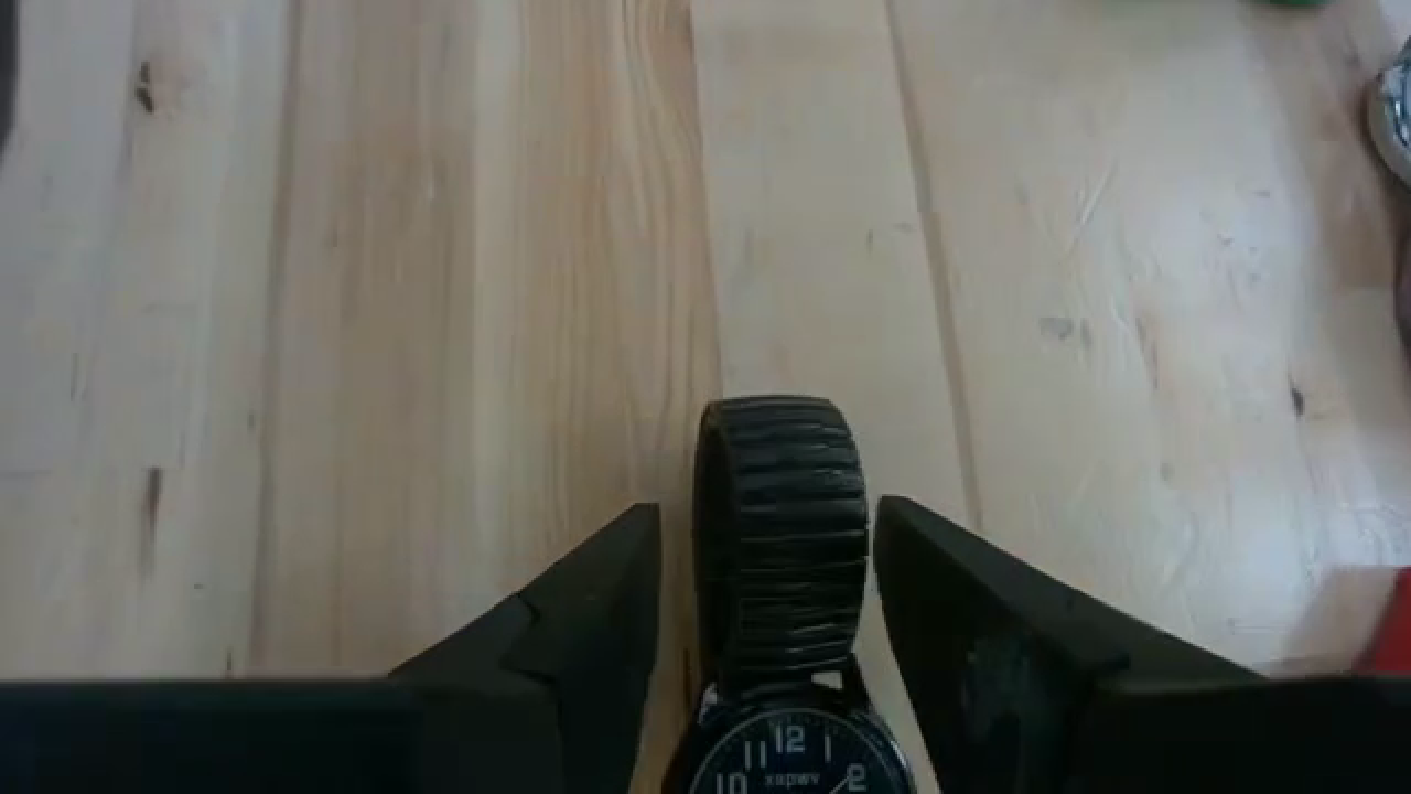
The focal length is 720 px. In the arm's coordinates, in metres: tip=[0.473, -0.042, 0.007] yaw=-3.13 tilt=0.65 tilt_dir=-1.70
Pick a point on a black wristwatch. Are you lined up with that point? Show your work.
Black wristwatch: at (777, 530)
Spot straight below the gripper: (776, 528)
Offset right in the image ≈ -0.002 m
Offset up in the image ≈ -0.002 m
Image right, in the arm's axes = (cos(yaw), sin(yaw)) = (cos(-3.13), sin(-3.13)) = (-1.000, -0.012)
Image up, in the arm's axes = (-sin(yaw), cos(yaw)) = (0.012, -1.000)
Move = offset right × image right + offset up × image up = -0.002 × (-1.000, -0.012) + (-0.002) × (0.012, -1.000) = (0.002, 0.002) m
Goal = tip + move = (0.473, -0.042) + (0.002, 0.002) = (0.475, -0.040) m
Distance to move = √(0.002² + 0.002²) = 0.003 m
Lined up (within 0.02 m)? 0.003 < 0.02, so yes
